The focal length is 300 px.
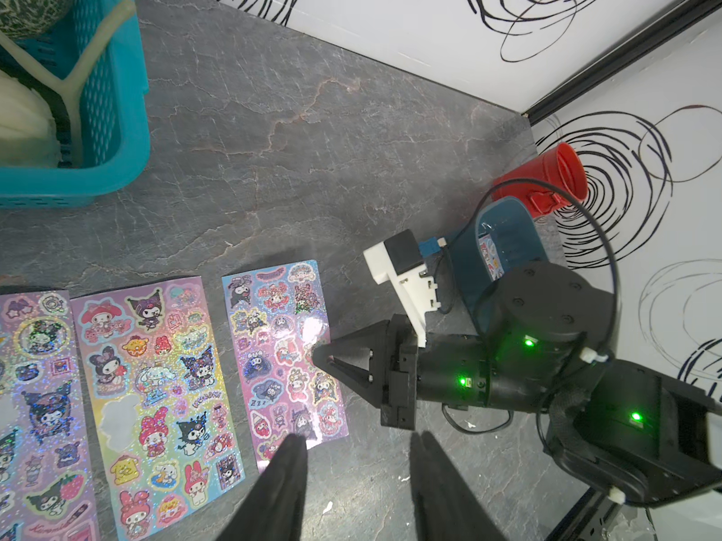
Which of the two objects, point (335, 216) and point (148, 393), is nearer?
point (148, 393)

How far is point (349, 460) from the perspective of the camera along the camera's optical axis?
0.31 metres

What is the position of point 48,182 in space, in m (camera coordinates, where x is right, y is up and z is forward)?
(-0.153, 0.041, 0.146)

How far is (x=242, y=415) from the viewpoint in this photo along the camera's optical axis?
266mm

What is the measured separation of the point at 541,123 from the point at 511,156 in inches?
7.87

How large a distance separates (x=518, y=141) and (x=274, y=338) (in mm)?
658

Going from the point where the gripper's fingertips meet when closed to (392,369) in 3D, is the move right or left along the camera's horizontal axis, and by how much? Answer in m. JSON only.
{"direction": "right", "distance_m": 0.028}

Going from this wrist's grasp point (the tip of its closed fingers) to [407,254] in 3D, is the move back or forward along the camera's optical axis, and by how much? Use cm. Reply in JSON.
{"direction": "forward", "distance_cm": 16.2}

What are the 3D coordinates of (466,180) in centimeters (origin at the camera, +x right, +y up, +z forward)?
(18.3, 14.7, 53.3)

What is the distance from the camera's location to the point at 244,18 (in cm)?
35.5

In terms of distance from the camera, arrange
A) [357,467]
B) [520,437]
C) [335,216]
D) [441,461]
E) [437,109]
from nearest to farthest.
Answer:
[441,461] → [357,467] → [335,216] → [520,437] → [437,109]

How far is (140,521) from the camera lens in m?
0.21

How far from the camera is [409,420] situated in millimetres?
232

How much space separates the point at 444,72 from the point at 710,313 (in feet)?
2.04

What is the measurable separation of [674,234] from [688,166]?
0.377ft

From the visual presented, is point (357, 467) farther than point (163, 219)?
Yes

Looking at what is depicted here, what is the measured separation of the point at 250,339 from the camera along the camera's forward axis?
0.926 feet

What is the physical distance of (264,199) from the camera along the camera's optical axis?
32.0 cm

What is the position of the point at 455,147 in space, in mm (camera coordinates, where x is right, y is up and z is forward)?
(166, 201, 535)

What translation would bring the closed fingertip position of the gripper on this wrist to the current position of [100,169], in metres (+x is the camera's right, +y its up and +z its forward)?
(-0.137, 0.102, 0.064)

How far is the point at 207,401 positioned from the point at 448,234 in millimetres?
379

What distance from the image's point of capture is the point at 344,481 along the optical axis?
303 mm

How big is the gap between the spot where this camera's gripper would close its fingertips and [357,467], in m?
0.26

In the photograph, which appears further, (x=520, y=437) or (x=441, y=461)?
(x=520, y=437)

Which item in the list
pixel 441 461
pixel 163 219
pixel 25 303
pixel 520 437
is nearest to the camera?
pixel 441 461

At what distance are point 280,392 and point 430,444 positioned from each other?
232 millimetres

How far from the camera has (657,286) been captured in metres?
0.60
